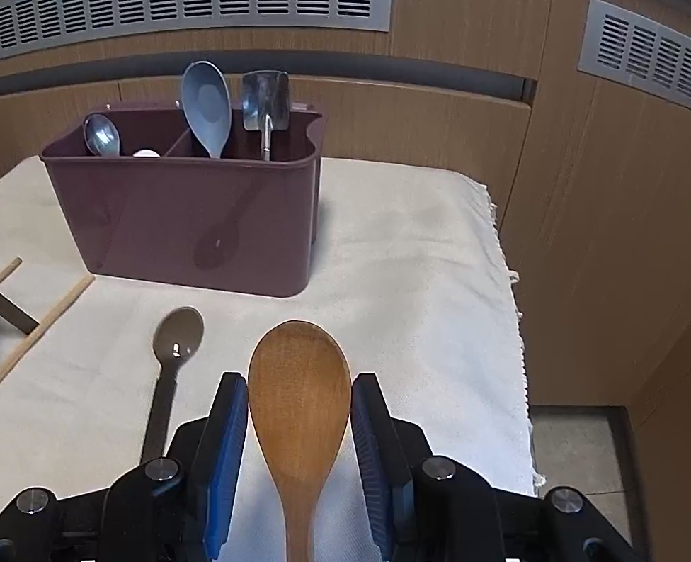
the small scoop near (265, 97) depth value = 0.26 meters
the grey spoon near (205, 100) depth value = 0.27 meters
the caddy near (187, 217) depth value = 0.25 meters
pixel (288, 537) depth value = 0.10 meters
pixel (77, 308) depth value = 0.27 meters
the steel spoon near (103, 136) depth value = 0.27 meters
